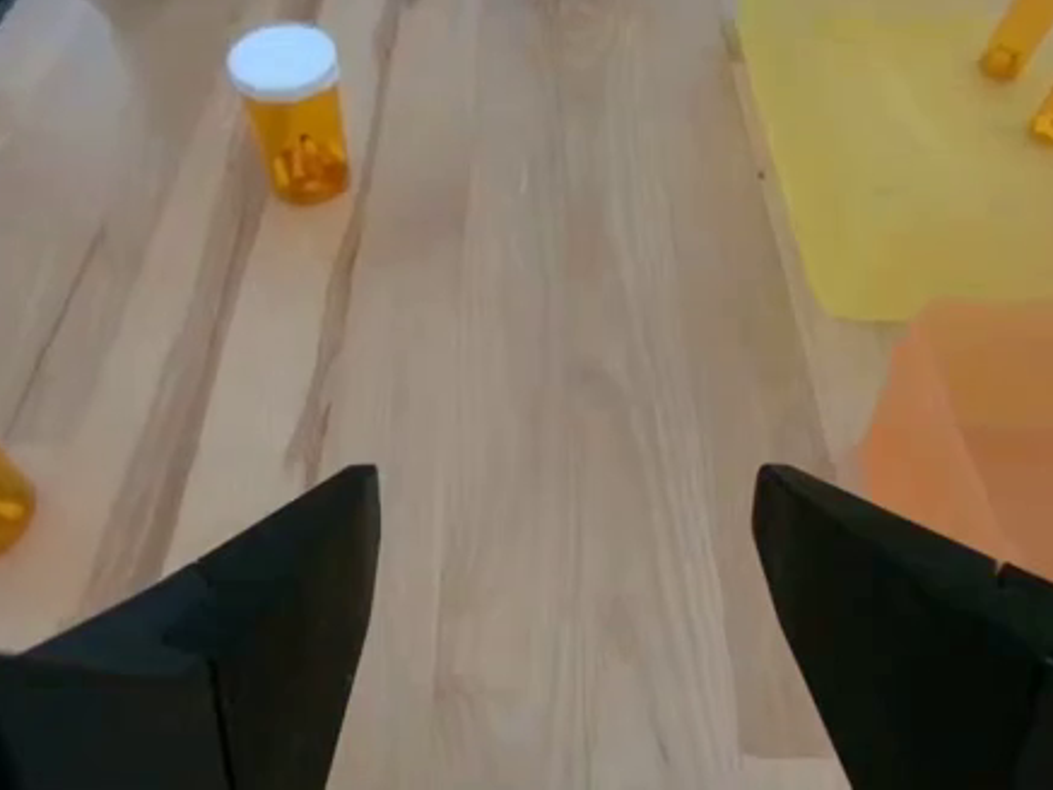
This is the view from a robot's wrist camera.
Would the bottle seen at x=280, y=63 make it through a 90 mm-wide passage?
Yes.

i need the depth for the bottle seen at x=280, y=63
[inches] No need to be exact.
Roughly 12 in.

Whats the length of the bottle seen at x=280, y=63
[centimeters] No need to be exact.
8 cm or so.

